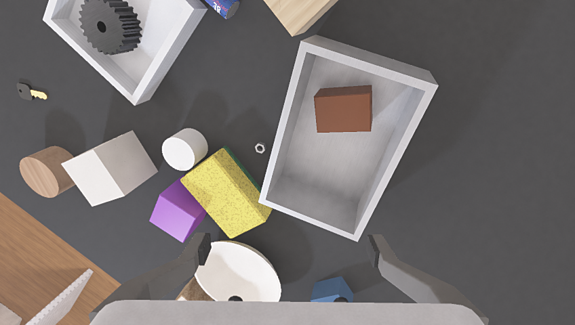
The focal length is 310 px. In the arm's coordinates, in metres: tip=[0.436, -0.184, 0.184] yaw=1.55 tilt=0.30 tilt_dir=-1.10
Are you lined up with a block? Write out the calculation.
Block: pixel (344, 109)
Spot straight below the gripper: (330, 139)
Gap right in the image ≈ 0.012 m
Gap up in the image ≈ 0.039 m
Image right, in the arm's axes = (cos(yaw), sin(yaw)) = (cos(1.55), sin(1.55)) = (0.021, 1.000)
Image up, in the arm's axes = (-sin(yaw), cos(yaw)) = (-1.000, 0.021)
Move = gap right * image right + gap up * image up = 0.012 * (0.021, 1.000) + 0.039 * (-1.000, 0.021) = (-0.039, 0.013) m
New position = tip + move = (0.436, -0.184) + (-0.039, 0.013) = (0.397, -0.171) m
Length of the move = sqrt((-0.039)^2 + 0.013^2) = 0.041 m
Lined up (within 0.02 m)? 0.041 >= 0.02, so no
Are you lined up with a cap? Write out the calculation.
Cap: pixel (184, 149)
Spot straight below the gripper: (330, 139)
Gap right in the image ≈ -0.141 m
Gap up in the image ≈ -0.018 m
Image right, in the arm's axes = (cos(yaw), sin(yaw)) = (cos(1.55), sin(1.55)) = (0.021, 1.000)
Image up, in the arm's axes = (-sin(yaw), cos(yaw)) = (-1.000, 0.021)
Move = gap right * image right + gap up * image up = -0.141 * (0.021, 1.000) + (-0.018) * (-1.000, 0.021) = (0.015, -0.141) m
New position = tip + move = (0.436, -0.184) + (0.015, -0.141) = (0.451, -0.325) m
Length of the move = sqrt(0.015^2 + (-0.141)^2) = 0.142 m
Lined up (within 0.02 m)? 0.142 >= 0.02, so no
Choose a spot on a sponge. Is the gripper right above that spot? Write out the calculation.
Sponge: pixel (227, 192)
Spot straight below the gripper: (330, 139)
Gap right in the image ≈ -0.096 m
Gap up in the image ≈ -0.059 m
Image right, in the arm's axes = (cos(yaw), sin(yaw)) = (cos(1.55), sin(1.55)) = (0.021, 1.000)
Image up, in the arm's axes = (-sin(yaw), cos(yaw)) = (-1.000, 0.021)
Move = gap right * image right + gap up * image up = -0.096 * (0.021, 1.000) + (-0.059) * (-1.000, 0.021) = (0.057, -0.097) m
New position = tip + move = (0.436, -0.184) + (0.057, -0.097) = (0.493, -0.281) m
Length of the move = sqrt(0.057^2 + (-0.097)^2) = 0.113 m
Lined up (within 0.02 m)? 0.113 >= 0.02, so no
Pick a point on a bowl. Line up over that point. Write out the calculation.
Bowl: pixel (238, 273)
Spot straight below the gripper: (330, 139)
Gap right in the image ≈ -0.107 m
Gap up in the image ≈ -0.202 m
Image right, in the arm's axes = (cos(yaw), sin(yaw)) = (cos(1.55), sin(1.55)) = (0.021, 1.000)
Image up, in the arm's axes = (-sin(yaw), cos(yaw)) = (-1.000, 0.021)
Move = gap right * image right + gap up * image up = -0.107 * (0.021, 1.000) + (-0.202) * (-1.000, 0.021) = (0.200, -0.111) m
New position = tip + move = (0.436, -0.184) + (0.200, -0.111) = (0.636, -0.295) m
Length of the move = sqrt(0.200^2 + (-0.111)^2) = 0.229 m
Lined up to begin with (within 0.02 m)? 0.229 >= 0.02, so no
